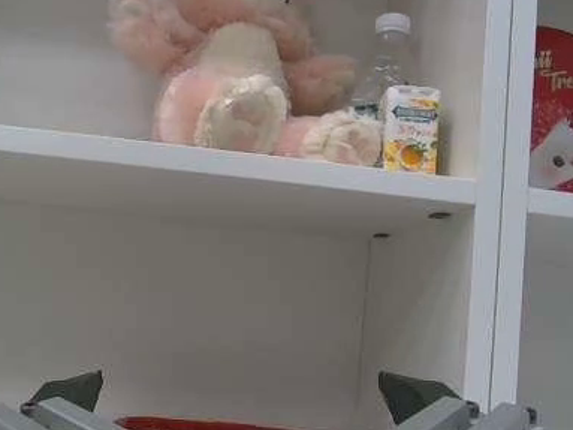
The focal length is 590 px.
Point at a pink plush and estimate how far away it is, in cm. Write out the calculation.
Position in the image: (211, 20)
Endpoints: (110, 31), (350, 59)
Size in pixels = √((350 - 110)² + (59 - 31)²) = 242 px
Actual size ≈ 21.8 cm
Distance = focal length × actual size / size in pixels = 590 × 21.8 / 242 = 53.1 cm
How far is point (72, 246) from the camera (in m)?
0.611
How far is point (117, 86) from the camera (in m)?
0.627
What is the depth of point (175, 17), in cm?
49.4
